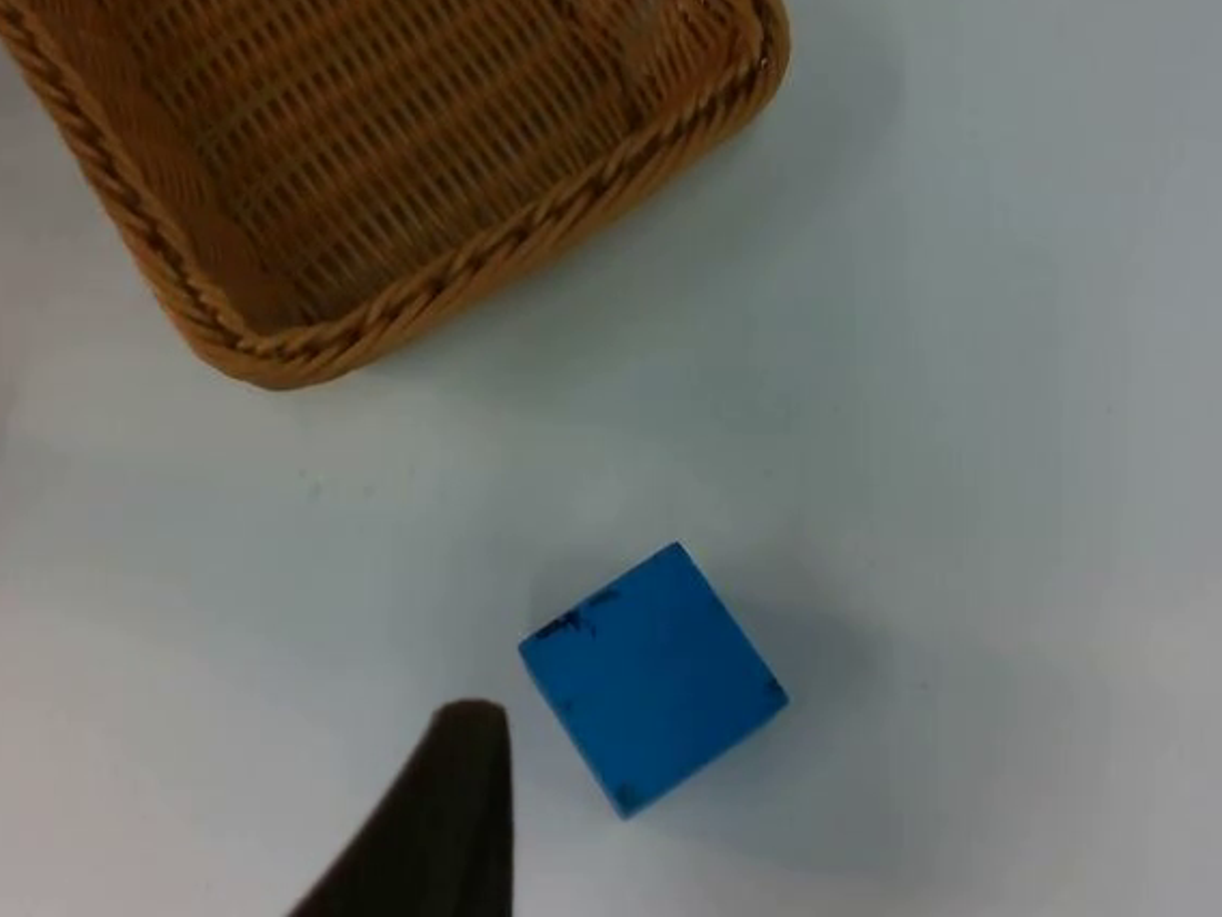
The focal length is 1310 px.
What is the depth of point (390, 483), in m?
0.396
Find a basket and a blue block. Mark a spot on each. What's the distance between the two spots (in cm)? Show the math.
Basket: at (343, 104), depth ≈ 42.2 cm
Blue block: at (648, 674), depth ≈ 32.6 cm
Gap across the image ≈ 19.0 cm
Depth gap = 42.2 - 32.6 = 9.6 cm
Straight-line distance = sqrt(gap across the image^2 + depth gap^2) = sqrt(19.0^2 + 9.6^2) = 21.3 cm
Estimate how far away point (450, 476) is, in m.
0.396
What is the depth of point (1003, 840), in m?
0.359
